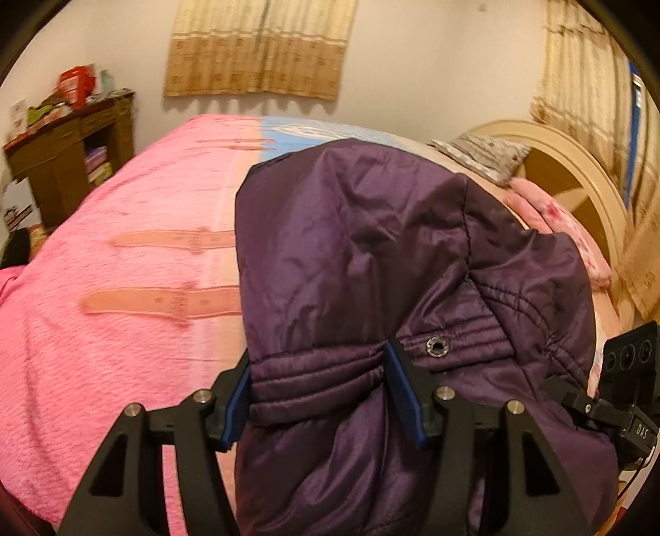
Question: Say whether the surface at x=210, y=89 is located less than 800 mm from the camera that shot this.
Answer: nope

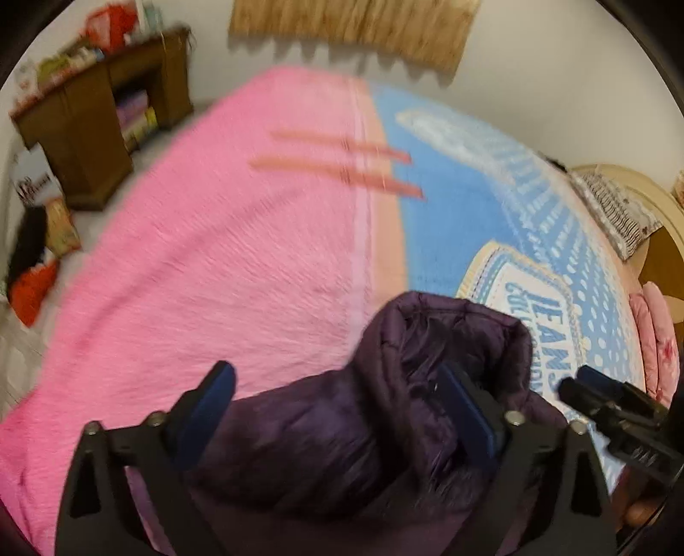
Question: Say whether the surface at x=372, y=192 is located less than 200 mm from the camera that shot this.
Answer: nope

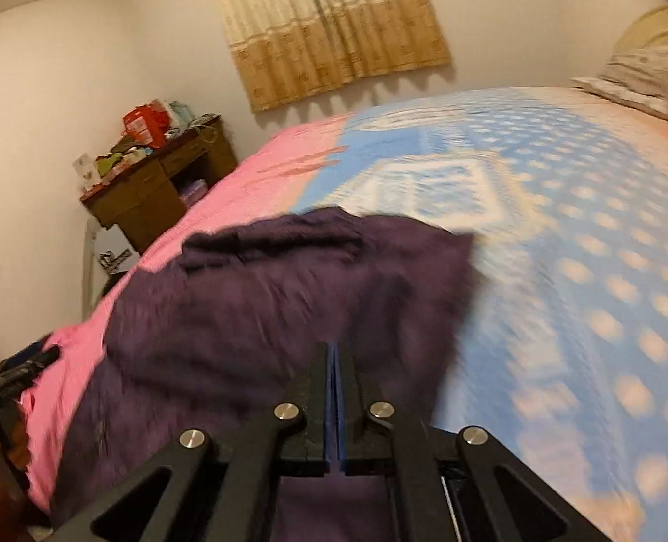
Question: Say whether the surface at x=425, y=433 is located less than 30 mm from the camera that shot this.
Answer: nope

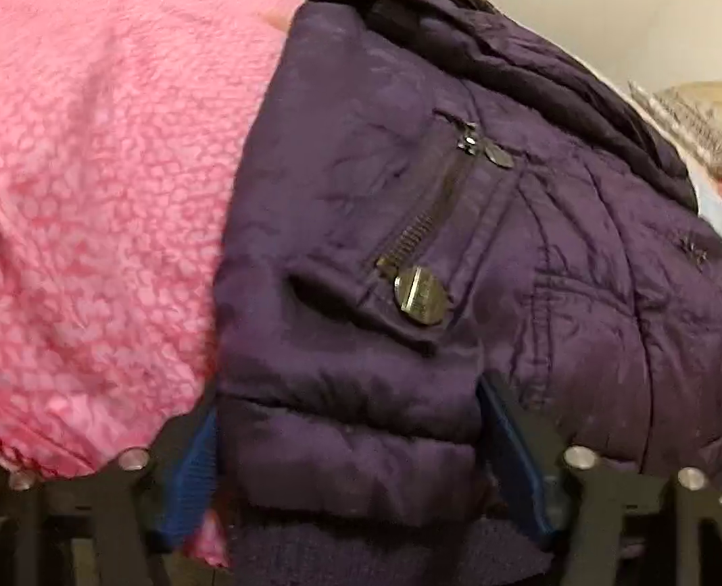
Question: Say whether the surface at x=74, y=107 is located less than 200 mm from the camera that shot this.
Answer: yep

